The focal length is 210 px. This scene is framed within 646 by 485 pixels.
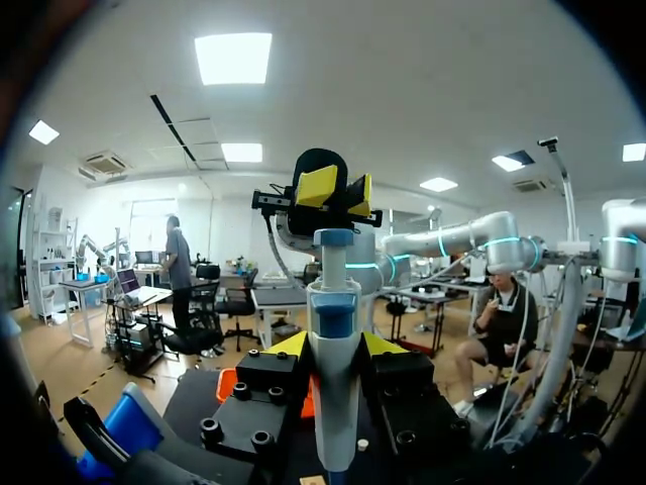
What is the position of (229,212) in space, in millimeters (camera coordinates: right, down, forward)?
(-2504, -973, 4704)

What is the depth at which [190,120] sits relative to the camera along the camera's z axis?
5.476 feet

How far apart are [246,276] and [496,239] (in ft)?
11.375

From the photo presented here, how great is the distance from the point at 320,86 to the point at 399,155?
1.798m

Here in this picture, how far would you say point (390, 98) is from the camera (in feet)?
5.355

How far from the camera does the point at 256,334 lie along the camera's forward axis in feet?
8.768

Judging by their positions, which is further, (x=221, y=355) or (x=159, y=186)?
(x=159, y=186)

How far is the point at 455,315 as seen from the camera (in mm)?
3629

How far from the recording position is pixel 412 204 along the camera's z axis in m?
5.493

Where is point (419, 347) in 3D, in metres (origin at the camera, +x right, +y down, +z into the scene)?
(1.043, 1.140, 2.274)

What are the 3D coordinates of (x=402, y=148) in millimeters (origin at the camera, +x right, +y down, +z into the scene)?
(978, -1486, 2672)

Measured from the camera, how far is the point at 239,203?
4.796 m

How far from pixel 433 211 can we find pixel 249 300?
4326 millimetres

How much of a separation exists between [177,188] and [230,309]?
321.8cm

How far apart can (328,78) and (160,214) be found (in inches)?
204.12

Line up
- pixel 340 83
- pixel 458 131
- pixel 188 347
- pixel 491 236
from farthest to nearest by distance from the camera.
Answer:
pixel 458 131
pixel 340 83
pixel 188 347
pixel 491 236

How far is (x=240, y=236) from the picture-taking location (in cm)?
478.4

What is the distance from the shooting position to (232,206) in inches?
186.33

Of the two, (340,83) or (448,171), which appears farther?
(448,171)

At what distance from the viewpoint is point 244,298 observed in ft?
8.731

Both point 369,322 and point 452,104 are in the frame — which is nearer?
point 452,104

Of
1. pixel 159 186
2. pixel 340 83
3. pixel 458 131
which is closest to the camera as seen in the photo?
pixel 340 83

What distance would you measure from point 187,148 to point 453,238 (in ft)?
10.795
